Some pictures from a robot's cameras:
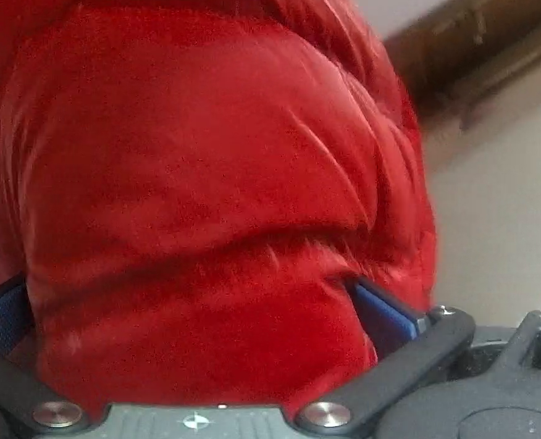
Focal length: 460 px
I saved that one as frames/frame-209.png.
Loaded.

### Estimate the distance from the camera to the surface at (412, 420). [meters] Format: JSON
{"value_m": 0.06}

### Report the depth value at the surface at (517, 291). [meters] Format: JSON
{"value_m": 1.43}

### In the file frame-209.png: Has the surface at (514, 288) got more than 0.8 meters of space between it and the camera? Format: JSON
{"value": true}

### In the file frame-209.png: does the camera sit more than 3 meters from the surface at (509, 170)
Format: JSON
{"value": false}

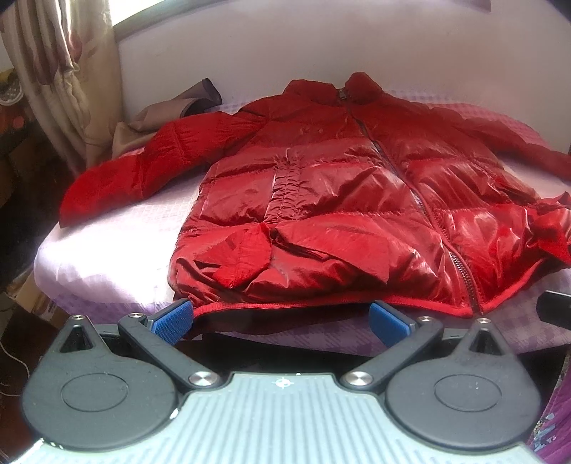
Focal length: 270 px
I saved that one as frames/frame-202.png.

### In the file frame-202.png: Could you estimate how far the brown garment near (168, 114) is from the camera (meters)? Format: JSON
{"value_m": 0.59}

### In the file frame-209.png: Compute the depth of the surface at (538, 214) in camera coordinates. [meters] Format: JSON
{"value_m": 1.43}

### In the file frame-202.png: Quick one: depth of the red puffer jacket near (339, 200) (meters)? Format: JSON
{"value_m": 0.25}

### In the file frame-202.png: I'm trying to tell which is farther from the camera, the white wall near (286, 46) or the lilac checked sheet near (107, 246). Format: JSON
{"value": "white wall"}

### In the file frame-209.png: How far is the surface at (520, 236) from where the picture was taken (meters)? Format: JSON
{"value_m": 1.46}

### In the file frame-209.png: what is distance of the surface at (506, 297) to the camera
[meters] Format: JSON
{"value_m": 1.45}

